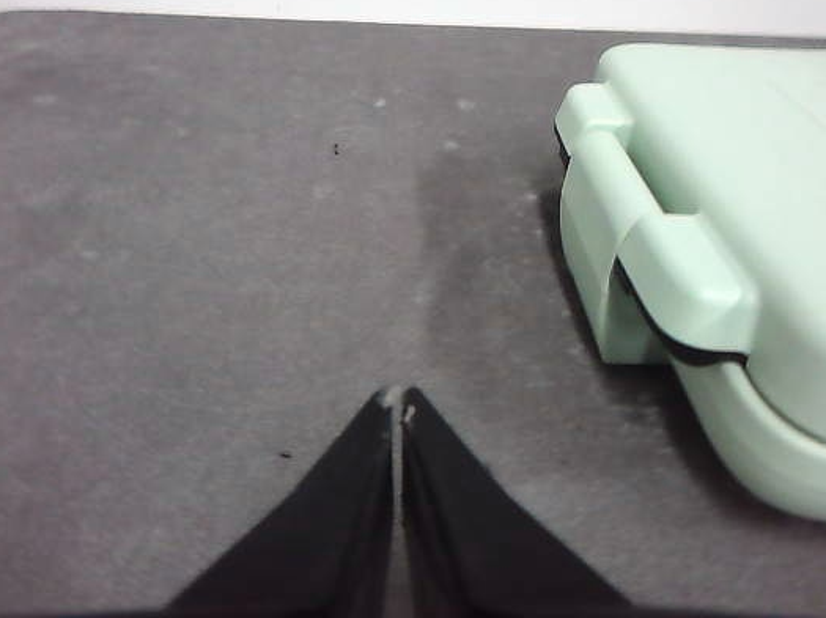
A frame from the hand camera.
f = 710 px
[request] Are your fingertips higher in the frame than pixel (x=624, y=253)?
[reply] No.
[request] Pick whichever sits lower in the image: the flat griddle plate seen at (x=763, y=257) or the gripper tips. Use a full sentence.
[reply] The gripper tips are lower in the image.
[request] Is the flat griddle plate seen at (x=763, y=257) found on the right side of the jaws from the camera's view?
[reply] Yes.
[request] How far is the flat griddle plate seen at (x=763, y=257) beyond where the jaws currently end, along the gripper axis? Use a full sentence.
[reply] The gripper's remaining advance to be level with the flat griddle plate seen at (x=763, y=257) is 9.9 centimetres.
